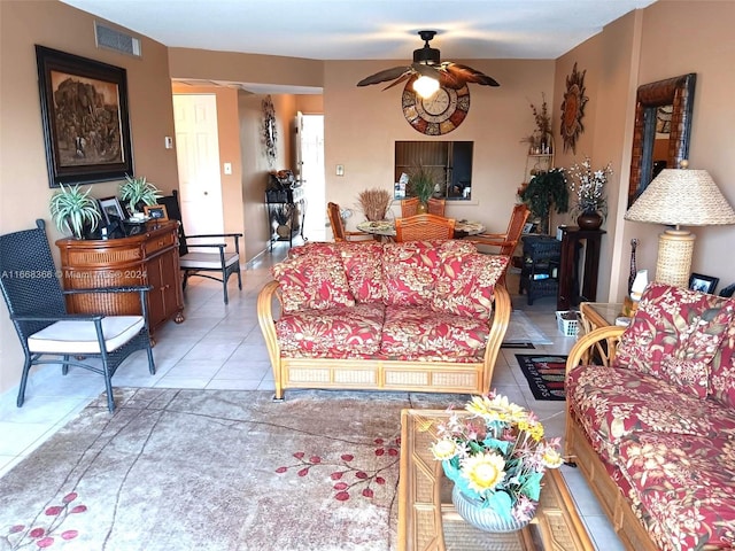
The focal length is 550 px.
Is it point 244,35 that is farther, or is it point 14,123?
point 244,35

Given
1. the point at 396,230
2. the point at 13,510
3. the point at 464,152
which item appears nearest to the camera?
the point at 13,510

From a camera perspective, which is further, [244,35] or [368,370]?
[244,35]

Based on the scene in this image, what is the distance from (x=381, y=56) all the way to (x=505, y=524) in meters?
5.62

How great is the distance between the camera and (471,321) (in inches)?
128

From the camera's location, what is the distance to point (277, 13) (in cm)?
422

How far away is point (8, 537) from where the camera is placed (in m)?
2.12

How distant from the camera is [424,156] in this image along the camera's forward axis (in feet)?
22.4

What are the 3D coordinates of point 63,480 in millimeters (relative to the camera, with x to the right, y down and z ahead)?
(-1387, 936, 2500)

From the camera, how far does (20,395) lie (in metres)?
3.23

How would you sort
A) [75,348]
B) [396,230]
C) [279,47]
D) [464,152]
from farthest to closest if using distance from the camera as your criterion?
[464,152], [279,47], [396,230], [75,348]

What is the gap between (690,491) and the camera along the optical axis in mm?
1628

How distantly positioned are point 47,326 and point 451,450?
9.26ft

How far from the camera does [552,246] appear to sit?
5285 mm

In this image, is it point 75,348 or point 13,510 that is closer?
point 13,510

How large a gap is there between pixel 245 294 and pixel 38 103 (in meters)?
2.74

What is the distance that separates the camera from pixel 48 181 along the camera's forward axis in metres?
3.72

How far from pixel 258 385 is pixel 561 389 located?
1927 mm

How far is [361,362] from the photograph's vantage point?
3.26 metres

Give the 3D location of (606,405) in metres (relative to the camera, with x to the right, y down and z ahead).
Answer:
(0.94, 0.51, 2.15)

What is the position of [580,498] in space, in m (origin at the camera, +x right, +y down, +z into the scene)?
(0.93, 0.97, 2.38)

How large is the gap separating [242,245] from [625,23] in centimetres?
492

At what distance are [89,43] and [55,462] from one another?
3165 mm
